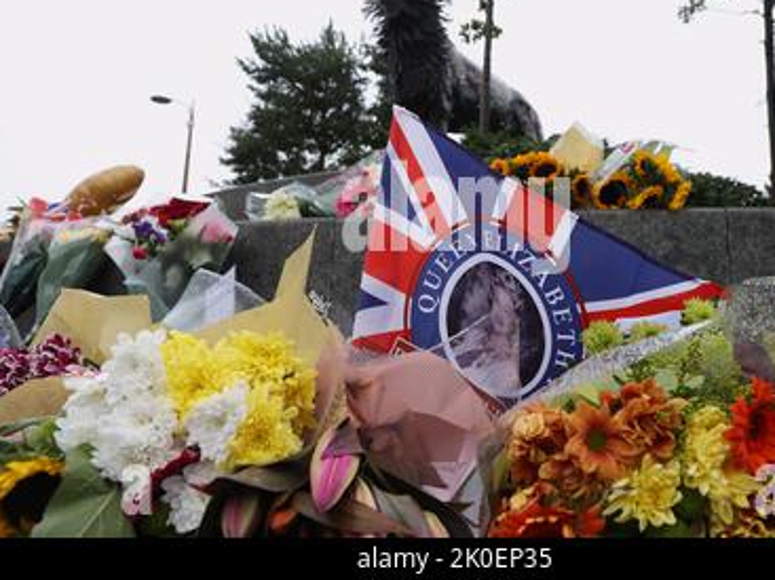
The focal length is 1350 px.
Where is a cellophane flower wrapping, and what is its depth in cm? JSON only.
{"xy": [169, 249], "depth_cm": 272.9}
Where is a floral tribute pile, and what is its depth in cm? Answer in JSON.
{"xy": [602, 188], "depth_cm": 290.2}
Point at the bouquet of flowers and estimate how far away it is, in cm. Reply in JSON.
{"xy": [659, 456], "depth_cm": 140.9}
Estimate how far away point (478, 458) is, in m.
1.43
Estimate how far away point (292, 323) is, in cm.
150.3
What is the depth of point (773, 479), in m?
1.39
